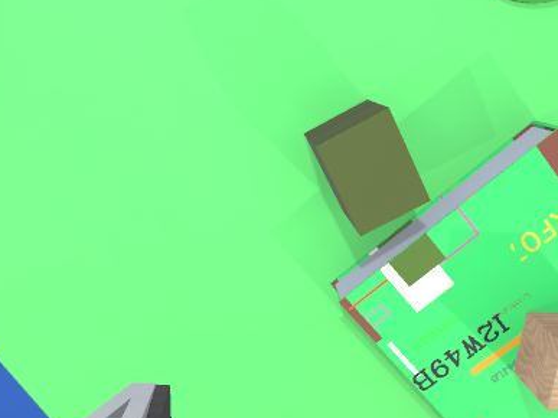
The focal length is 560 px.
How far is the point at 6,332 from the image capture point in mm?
310

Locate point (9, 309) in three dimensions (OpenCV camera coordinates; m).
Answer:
(-0.150, 0.056, 0.306)

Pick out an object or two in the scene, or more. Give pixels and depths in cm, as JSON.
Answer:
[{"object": "book", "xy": [508, 268], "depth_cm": 29.7}, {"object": "block", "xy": [368, 166], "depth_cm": 25.9}]

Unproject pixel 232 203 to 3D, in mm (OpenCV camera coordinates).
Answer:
(-25, -3, 301)

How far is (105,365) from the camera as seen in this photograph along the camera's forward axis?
1.052ft

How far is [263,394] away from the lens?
0.335 m

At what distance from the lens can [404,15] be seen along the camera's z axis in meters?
0.283

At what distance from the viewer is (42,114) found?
28.0cm

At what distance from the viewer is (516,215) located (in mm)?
290

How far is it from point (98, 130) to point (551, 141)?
225 mm

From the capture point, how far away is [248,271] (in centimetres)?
31.2

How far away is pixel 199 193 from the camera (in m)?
0.298
